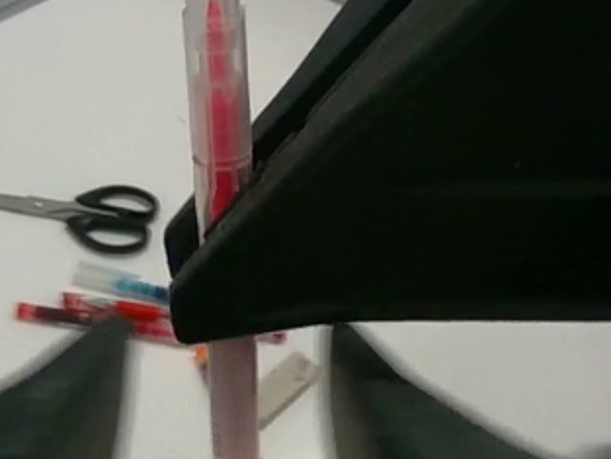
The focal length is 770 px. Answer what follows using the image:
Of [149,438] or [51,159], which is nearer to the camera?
[149,438]

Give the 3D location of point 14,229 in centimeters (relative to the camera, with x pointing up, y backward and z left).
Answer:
(0.0, -52.4, 20.5)

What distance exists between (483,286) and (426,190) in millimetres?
21

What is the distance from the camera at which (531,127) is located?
114mm

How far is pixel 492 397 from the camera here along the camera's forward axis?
1.636 ft

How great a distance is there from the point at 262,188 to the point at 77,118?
539 millimetres

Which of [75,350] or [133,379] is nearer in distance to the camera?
[75,350]

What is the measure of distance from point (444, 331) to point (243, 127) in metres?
0.431

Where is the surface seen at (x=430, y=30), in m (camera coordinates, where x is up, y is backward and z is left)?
(0.027, -0.107, -0.017)

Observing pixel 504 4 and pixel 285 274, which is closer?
pixel 504 4

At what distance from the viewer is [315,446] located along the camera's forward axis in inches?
17.69

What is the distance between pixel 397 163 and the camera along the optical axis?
0.114 m

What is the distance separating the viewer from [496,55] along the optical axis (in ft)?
0.349

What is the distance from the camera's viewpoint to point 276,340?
0.495 meters

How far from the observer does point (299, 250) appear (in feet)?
0.398

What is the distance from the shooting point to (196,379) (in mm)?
467

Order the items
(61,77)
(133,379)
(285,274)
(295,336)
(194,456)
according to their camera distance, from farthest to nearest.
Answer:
(61,77)
(295,336)
(133,379)
(194,456)
(285,274)

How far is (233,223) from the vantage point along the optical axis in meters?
0.119

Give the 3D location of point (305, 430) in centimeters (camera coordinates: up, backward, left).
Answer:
(-12.0, -45.5, 0.0)

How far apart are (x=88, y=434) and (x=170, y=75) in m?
0.595

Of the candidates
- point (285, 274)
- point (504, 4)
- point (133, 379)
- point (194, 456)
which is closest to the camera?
point (504, 4)

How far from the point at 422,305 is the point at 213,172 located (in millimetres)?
41

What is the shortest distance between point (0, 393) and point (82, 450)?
0.020 metres
